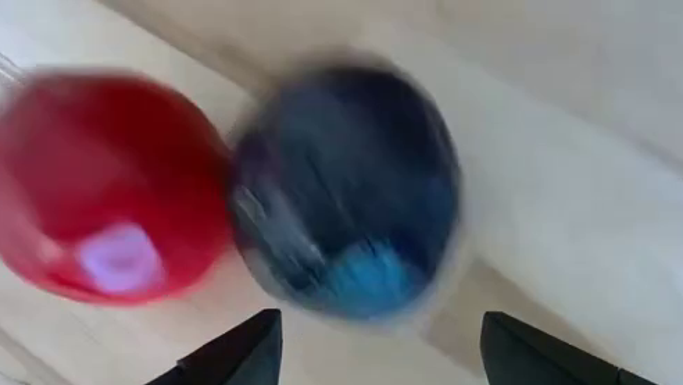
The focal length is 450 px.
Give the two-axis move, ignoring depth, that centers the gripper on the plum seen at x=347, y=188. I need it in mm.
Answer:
11 millimetres to the left, 35 millimetres up
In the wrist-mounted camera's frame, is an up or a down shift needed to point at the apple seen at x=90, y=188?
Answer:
Up
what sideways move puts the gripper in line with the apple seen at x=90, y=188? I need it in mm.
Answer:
69 millimetres to the left
